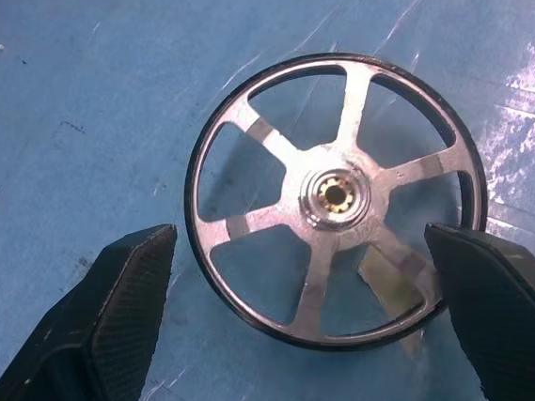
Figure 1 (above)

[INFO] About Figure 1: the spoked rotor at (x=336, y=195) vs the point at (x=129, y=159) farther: the point at (x=129, y=159)
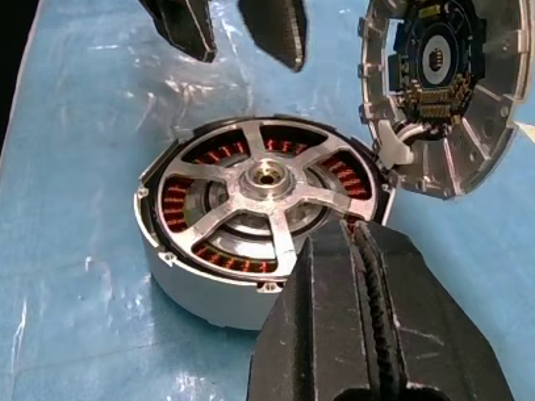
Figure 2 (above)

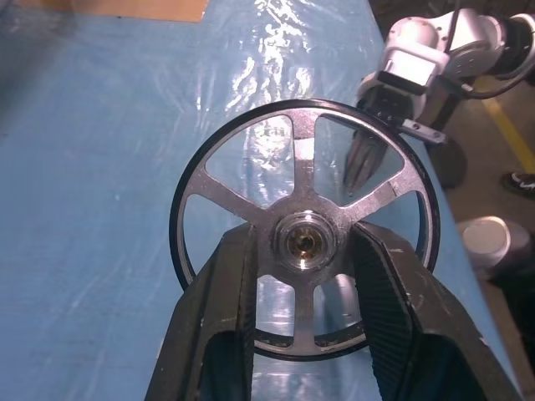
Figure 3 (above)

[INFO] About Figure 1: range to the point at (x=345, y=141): 10.1cm
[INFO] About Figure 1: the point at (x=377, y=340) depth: 10.4cm
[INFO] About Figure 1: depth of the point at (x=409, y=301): 11.4cm
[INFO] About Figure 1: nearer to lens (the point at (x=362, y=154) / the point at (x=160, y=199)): the point at (x=362, y=154)
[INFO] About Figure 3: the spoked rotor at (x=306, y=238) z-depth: 9.4cm
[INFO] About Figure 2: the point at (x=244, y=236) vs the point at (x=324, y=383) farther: the point at (x=244, y=236)
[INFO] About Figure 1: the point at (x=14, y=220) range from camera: 17.2cm
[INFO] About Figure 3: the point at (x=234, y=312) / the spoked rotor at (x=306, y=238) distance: 3.9cm
